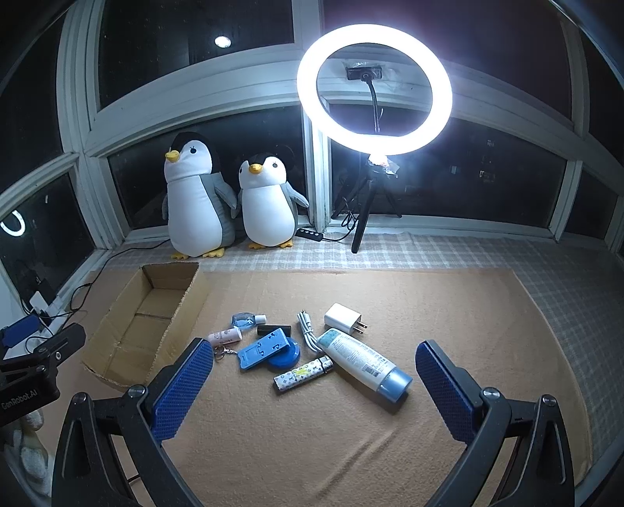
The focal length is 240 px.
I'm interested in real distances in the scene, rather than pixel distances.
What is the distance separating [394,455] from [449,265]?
415 mm

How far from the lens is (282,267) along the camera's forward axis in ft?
1.65

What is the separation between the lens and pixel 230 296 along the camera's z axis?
438 millimetres

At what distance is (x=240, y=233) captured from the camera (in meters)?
0.60

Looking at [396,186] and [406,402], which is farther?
[396,186]

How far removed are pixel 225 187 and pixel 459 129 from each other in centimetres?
59.8

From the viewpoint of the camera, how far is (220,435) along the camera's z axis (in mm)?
239

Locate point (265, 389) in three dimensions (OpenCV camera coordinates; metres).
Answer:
(-0.065, 0.160, 0.294)

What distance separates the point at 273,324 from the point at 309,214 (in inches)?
12.59

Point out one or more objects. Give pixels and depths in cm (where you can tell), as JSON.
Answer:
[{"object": "white cable", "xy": [307, 331]}, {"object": "tripod", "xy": [374, 90]}, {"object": "blue cap", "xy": [394, 385], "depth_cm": 26.2}, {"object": "white charger plug", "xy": [342, 318], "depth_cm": 35.8}, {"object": "patterned lighter", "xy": [304, 375], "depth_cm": 30.0}, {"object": "blue phone stand", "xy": [263, 348], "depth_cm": 33.0}]

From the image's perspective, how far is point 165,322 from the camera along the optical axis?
1.252 feet

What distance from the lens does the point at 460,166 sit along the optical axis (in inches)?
20.25

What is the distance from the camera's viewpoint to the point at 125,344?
0.34m

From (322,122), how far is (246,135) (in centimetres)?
22.2

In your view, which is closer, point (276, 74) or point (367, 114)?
point (276, 74)

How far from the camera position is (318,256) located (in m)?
0.53

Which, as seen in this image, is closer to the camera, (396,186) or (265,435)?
(265,435)

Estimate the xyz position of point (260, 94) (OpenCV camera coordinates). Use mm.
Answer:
(-108, -364, 390)
